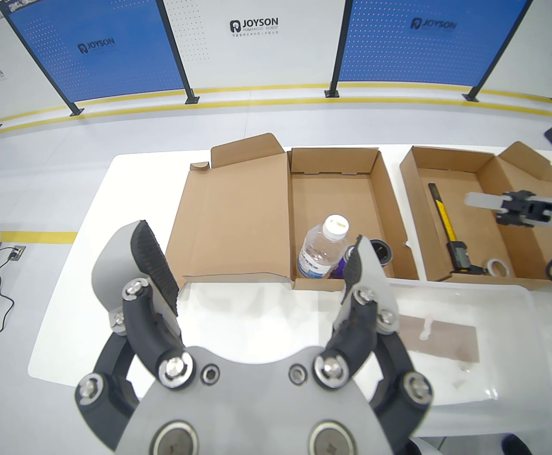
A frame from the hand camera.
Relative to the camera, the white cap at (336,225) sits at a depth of 26.2 cm.
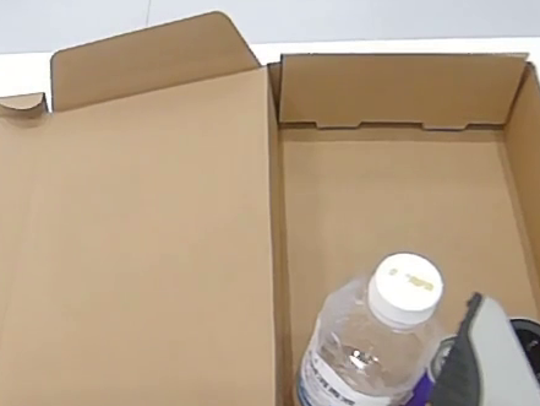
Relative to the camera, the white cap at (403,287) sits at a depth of 26.3 cm.
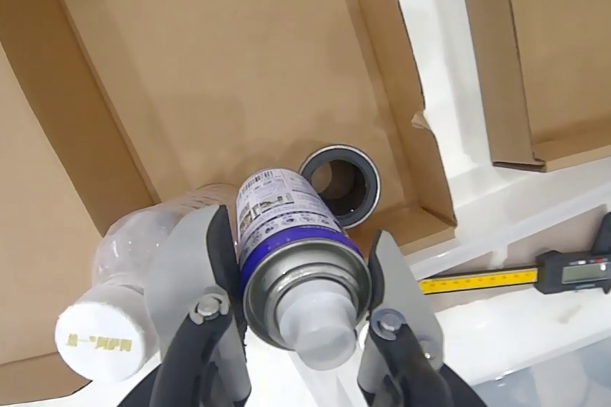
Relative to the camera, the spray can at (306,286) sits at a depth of 10.6 cm.
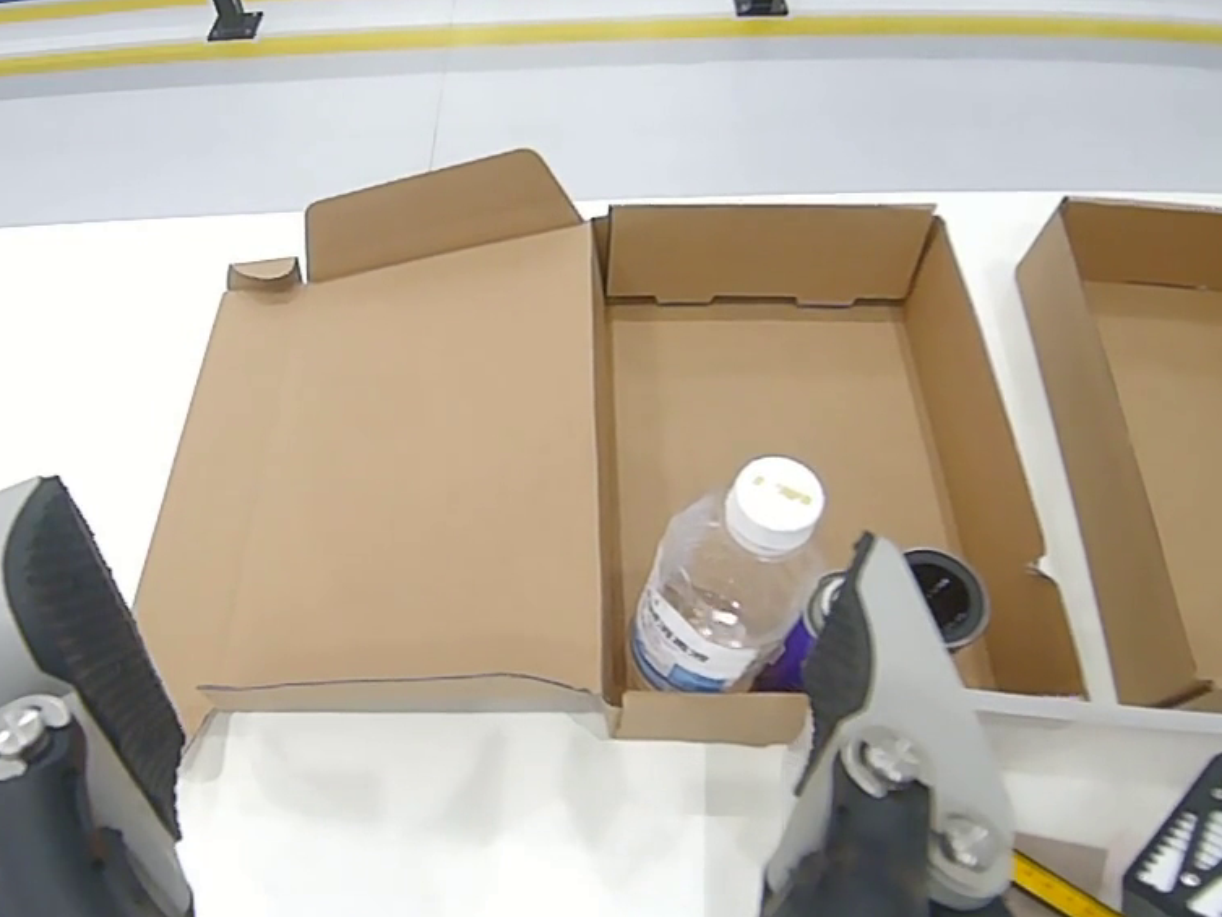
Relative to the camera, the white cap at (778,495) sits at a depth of 26.4 cm.
